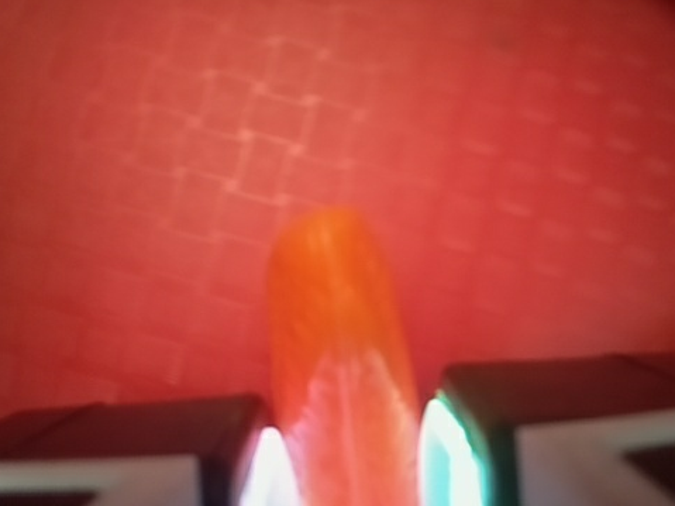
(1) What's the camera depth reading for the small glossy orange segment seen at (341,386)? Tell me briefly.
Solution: Roughly 66 mm from the viewpoint.
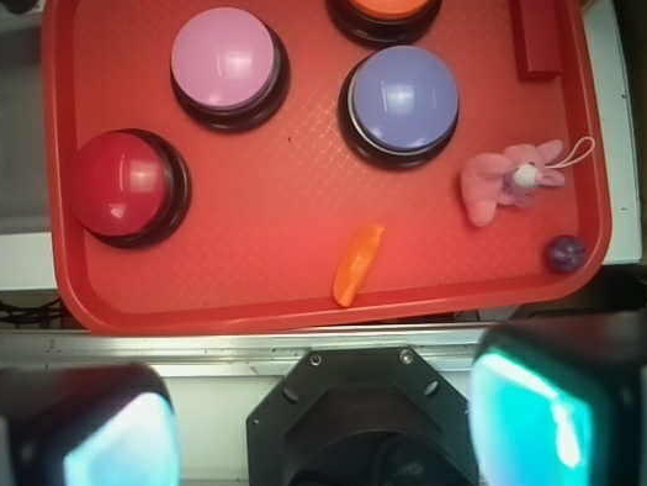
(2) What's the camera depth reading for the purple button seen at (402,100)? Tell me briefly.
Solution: Roughly 265 mm from the viewpoint.
